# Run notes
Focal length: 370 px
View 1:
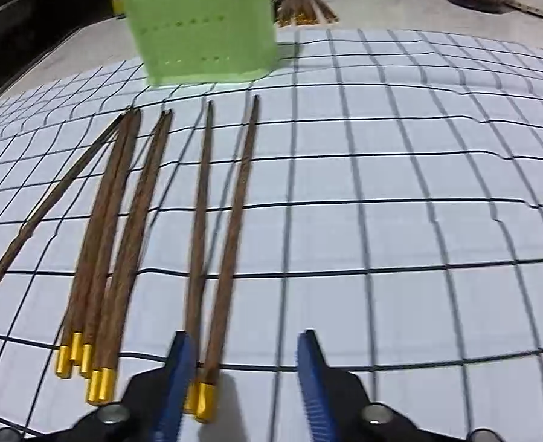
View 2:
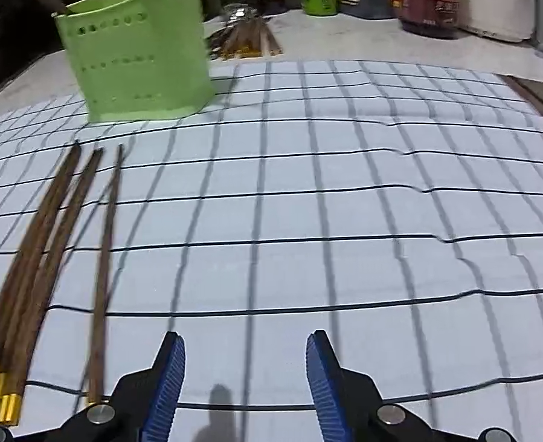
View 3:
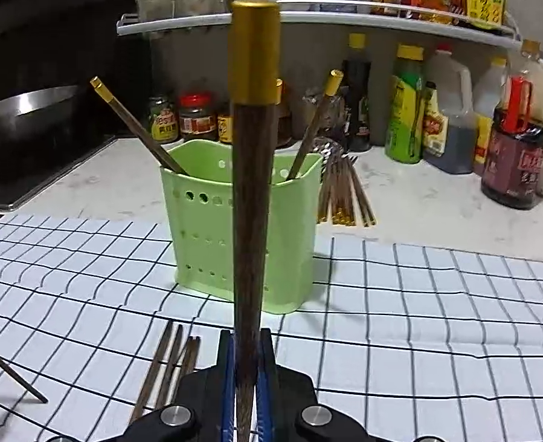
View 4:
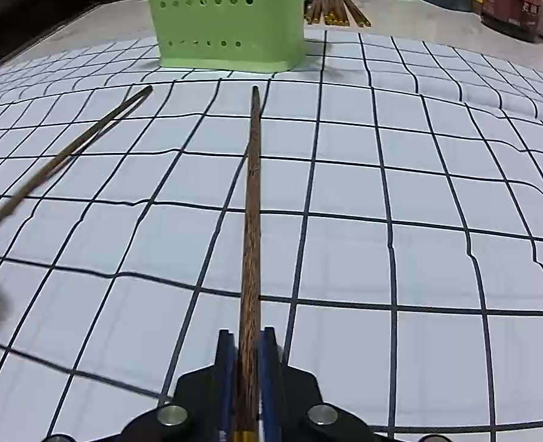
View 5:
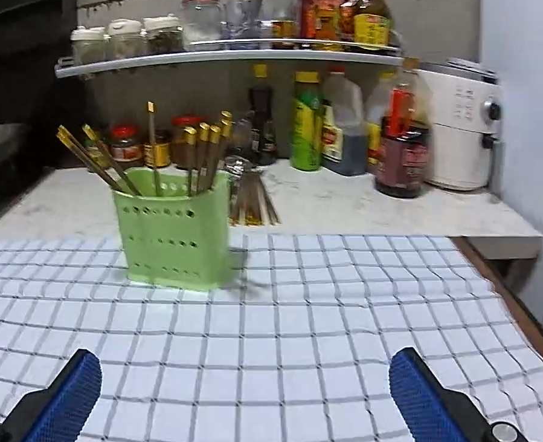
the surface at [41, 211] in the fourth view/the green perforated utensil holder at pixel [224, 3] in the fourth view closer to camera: the surface at [41, 211] in the fourth view
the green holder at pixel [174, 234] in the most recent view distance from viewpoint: 43.5 cm
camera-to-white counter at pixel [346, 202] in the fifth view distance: 73.6 cm
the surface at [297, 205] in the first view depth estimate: 20.9 cm
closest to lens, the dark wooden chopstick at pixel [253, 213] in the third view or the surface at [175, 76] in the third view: the dark wooden chopstick at pixel [253, 213] in the third view
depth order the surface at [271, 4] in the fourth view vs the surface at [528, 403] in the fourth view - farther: the surface at [271, 4] in the fourth view
